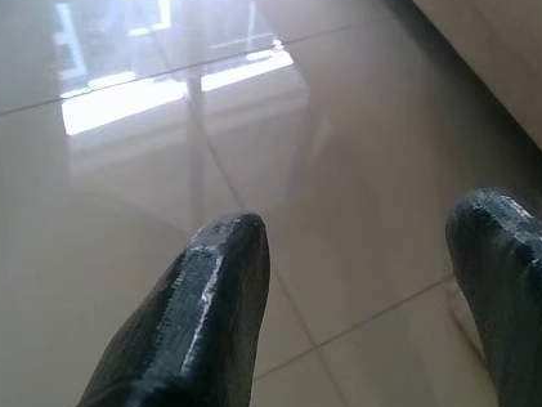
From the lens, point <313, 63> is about 101.2 centimetres away.
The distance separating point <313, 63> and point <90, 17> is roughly 43.7 centimetres.
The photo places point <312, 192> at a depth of 87.1 centimetres.
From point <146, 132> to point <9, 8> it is 37.6 centimetres.
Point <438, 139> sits 96.2 centimetres from the camera.
